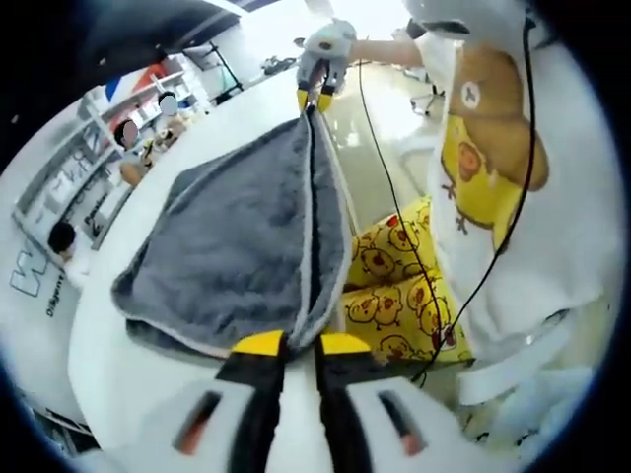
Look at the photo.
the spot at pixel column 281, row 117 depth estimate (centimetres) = 44.7
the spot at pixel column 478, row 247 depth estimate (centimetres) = 23.0
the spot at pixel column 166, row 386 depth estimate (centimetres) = 13.8
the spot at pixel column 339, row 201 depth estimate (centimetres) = 19.0
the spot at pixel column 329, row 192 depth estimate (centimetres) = 20.1
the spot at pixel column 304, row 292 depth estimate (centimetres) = 14.3
